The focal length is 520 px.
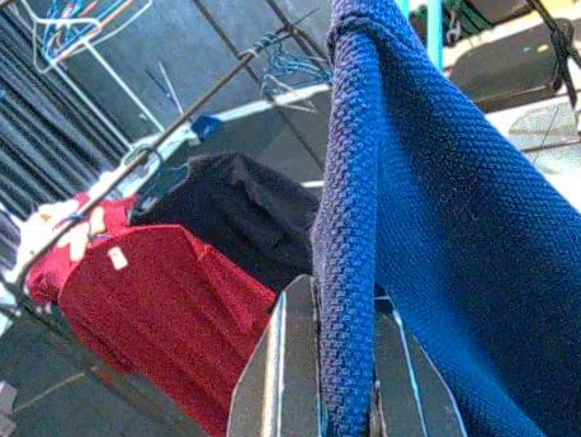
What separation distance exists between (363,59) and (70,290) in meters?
1.092

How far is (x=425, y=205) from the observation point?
103 mm

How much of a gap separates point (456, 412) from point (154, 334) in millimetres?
1111

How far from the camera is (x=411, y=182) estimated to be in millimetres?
101

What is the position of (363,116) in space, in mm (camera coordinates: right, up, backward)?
(12, 17, -83)

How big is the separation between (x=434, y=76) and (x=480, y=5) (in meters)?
1.137

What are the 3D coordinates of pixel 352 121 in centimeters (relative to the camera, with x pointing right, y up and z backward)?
(1.0, 1.6, -8.3)

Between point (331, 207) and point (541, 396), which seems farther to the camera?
point (541, 396)

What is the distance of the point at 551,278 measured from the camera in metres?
0.103

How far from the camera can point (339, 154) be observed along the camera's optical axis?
3.24 inches

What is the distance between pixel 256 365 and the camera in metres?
0.079

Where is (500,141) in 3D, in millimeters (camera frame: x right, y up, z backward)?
(40, 15, -97)

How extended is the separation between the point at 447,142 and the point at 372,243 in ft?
0.101

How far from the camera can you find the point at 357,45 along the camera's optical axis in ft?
0.290

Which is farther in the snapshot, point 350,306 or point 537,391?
point 537,391

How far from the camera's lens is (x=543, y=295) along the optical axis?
0.346ft

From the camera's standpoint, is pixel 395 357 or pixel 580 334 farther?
pixel 580 334

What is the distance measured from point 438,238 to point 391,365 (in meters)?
0.039

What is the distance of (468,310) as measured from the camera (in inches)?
4.36

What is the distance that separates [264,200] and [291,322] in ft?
3.283

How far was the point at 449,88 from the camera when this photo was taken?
9.4 cm
